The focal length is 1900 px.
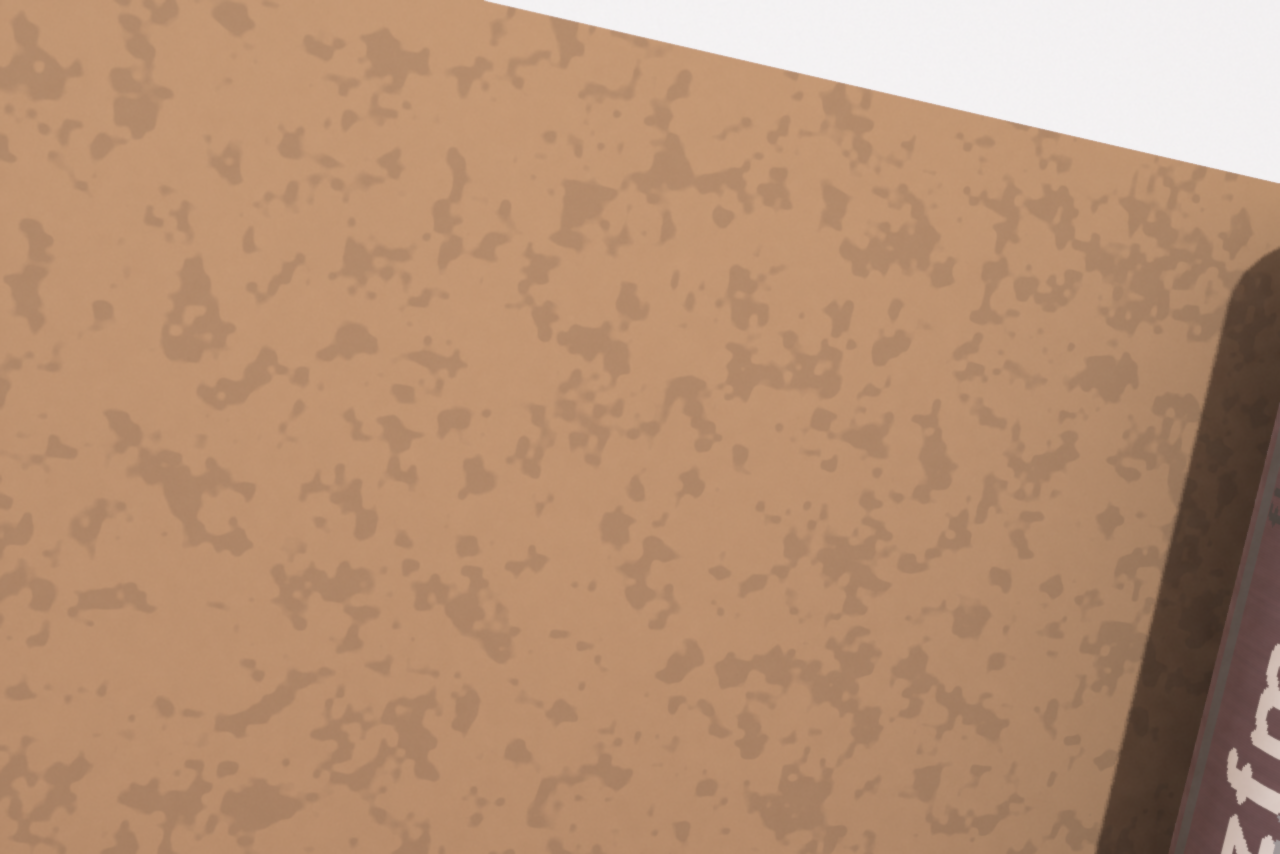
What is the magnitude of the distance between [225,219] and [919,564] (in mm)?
86

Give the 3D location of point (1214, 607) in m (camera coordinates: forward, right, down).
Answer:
(0.228, 0.069, 0.022)

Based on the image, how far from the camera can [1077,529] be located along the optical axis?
22.0 centimetres

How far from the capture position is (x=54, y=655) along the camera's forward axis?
0.613 feet

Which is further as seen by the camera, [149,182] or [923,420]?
[923,420]

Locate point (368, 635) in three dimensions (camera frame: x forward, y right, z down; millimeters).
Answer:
(196, -28, 22)

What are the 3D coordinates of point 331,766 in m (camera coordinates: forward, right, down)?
(0.198, -0.032, 0.035)

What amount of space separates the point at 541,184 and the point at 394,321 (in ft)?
0.067

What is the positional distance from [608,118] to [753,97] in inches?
0.63

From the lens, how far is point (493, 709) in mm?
202

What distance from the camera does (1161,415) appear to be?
0.725 ft

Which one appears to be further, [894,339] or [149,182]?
[894,339]

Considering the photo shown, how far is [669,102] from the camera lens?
19.6cm

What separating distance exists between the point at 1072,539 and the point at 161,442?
10.4 centimetres

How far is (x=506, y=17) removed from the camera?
189mm

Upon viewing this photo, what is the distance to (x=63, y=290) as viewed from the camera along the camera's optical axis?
0.181 meters

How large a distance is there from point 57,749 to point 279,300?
0.050 m

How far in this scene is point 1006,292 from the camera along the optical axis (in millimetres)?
212

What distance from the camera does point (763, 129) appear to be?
199 millimetres

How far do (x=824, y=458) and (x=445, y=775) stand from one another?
0.053m
